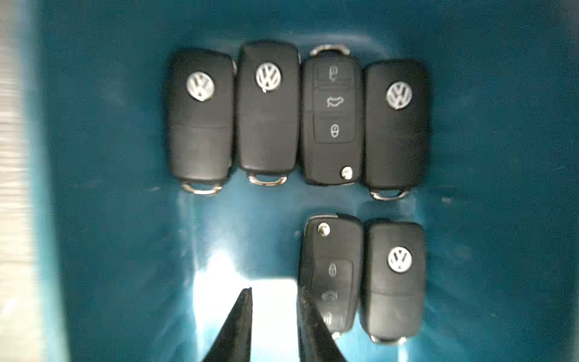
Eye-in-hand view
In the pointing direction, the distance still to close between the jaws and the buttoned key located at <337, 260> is 8mm.
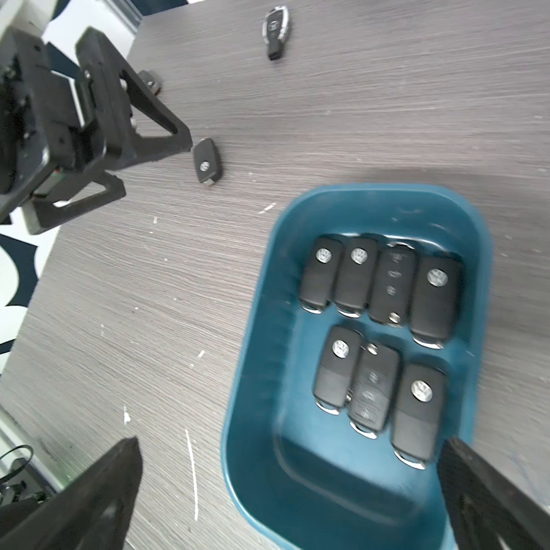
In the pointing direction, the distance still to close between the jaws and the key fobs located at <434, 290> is 149mm.
